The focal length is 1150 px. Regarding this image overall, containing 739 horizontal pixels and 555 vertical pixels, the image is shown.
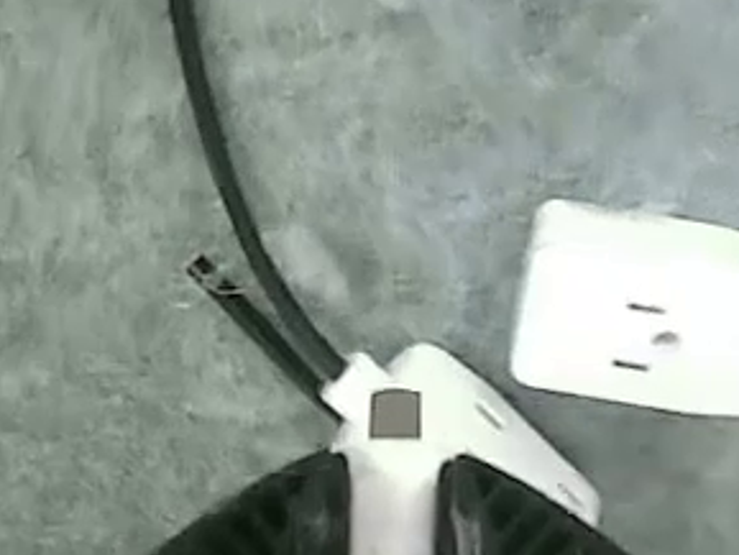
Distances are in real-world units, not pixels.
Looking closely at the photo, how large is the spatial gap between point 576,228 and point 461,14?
0.139 feet

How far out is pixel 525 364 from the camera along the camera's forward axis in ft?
0.693

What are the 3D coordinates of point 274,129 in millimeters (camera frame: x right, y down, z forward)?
(-17, -27, 211)

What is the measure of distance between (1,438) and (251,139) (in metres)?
0.086

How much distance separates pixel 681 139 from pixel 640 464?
0.075 metres

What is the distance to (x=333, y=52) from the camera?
8.00 inches

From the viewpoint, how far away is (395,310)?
228mm

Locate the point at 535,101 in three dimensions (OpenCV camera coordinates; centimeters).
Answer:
(3.0, -3.2, 20.6)

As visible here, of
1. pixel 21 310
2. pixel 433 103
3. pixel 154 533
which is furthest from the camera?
pixel 154 533

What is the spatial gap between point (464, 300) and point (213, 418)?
2.29 inches

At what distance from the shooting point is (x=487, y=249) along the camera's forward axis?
221mm

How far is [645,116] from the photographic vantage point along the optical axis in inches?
8.13

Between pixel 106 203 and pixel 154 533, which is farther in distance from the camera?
pixel 154 533

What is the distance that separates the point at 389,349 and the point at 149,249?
0.051 meters

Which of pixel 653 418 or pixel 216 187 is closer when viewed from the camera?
pixel 216 187

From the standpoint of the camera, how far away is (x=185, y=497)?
25.2 centimetres

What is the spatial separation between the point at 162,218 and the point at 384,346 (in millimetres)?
50

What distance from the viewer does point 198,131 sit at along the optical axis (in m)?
0.212

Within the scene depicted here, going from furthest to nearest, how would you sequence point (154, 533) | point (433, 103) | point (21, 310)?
point (154, 533) > point (21, 310) > point (433, 103)

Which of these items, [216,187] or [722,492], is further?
[722,492]

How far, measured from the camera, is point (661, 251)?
200mm

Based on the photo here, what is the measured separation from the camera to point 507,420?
218 mm

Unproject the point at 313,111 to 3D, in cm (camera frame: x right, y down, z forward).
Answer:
(-1.0, -3.0, 20.9)
